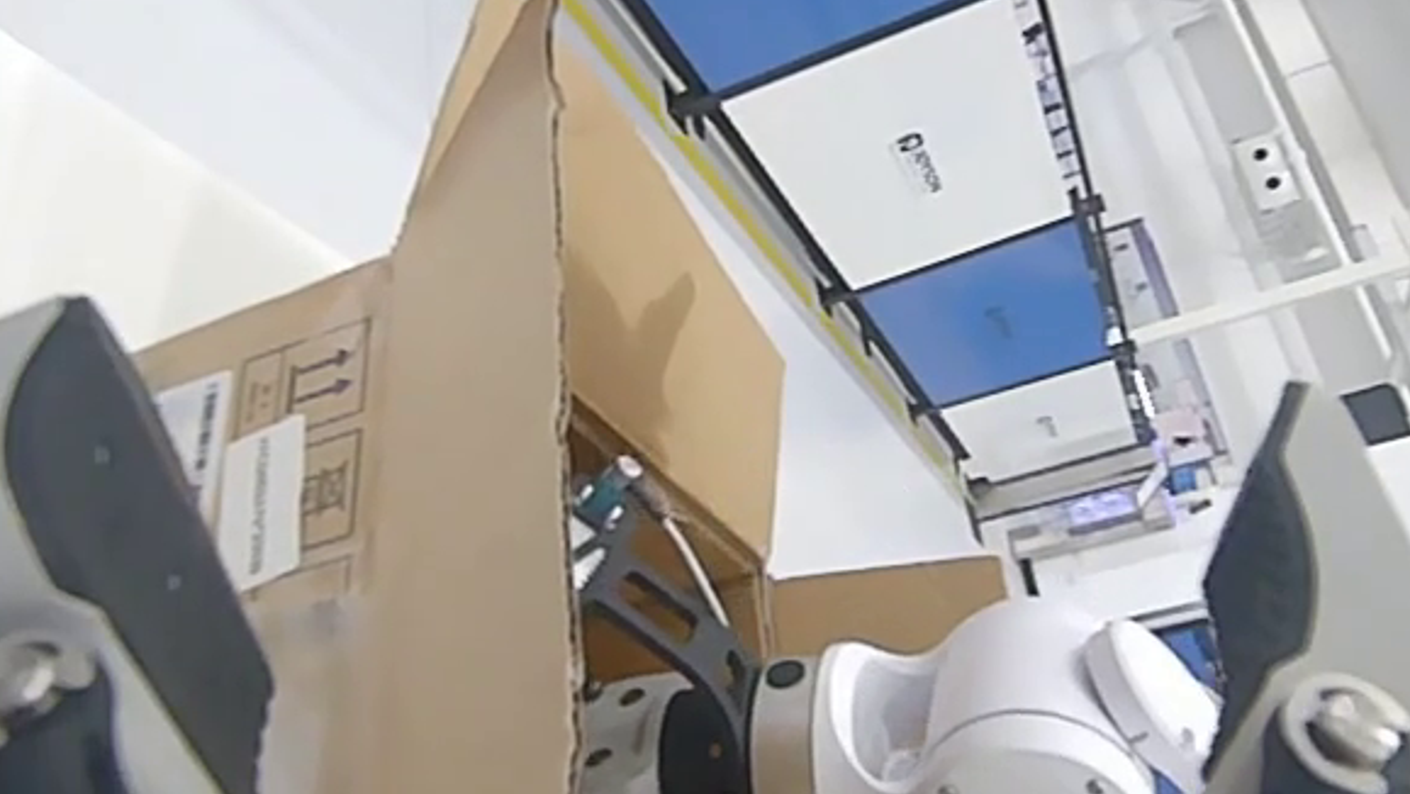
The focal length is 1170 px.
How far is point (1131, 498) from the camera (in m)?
6.205
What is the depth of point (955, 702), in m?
0.388
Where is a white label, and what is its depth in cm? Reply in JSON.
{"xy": [264, 466], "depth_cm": 33.9}
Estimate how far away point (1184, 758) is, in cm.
36.6
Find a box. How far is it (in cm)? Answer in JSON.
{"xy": [383, 439], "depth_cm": 31.9}
